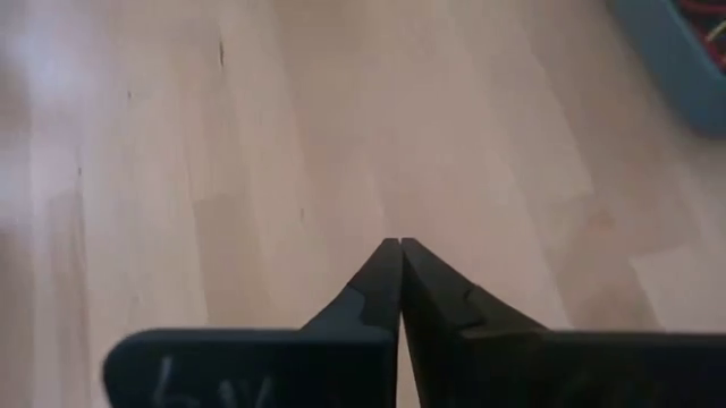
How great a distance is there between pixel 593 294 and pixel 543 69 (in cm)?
15.7

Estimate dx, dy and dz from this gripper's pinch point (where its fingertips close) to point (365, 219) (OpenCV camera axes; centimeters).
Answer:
(-0.8, -0.7, 14.6)

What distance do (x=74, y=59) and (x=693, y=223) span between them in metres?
0.50

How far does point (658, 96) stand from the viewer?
0.810 ft

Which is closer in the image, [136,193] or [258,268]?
[258,268]

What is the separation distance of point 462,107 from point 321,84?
10.8 centimetres

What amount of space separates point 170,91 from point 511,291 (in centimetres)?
30.3

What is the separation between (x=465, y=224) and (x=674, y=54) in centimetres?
17.7

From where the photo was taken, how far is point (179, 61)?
1.019 ft

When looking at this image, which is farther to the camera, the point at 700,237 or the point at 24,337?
the point at 24,337

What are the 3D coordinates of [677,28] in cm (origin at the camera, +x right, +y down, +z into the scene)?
(19.8, -11.0, 22.9)

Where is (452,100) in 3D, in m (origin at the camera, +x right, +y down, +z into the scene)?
(0.065, -0.075, 0.267)

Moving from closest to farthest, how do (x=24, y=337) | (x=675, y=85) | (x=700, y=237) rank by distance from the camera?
(x=700, y=237) → (x=675, y=85) → (x=24, y=337)

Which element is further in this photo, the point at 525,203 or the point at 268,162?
the point at 268,162

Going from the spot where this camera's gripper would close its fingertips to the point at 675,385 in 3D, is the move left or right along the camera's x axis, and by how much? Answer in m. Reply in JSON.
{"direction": "right", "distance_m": 0.020}

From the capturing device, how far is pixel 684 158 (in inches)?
9.26

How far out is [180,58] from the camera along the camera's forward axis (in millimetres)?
311

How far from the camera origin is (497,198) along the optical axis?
246 mm

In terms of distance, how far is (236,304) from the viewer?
0.834ft

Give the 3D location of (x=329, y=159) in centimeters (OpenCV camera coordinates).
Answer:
(-2.4, -3.2, 27.0)

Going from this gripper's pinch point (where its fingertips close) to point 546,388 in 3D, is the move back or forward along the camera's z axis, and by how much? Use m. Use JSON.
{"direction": "back", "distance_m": 0.071}

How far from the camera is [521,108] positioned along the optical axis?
0.848 ft

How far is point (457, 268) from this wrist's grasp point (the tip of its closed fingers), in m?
0.14

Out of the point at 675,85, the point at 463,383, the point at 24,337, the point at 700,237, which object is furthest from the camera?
the point at 24,337

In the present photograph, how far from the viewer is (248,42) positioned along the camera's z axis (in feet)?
1.00

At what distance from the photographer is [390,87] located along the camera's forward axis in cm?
27.7

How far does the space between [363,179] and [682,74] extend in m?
0.22
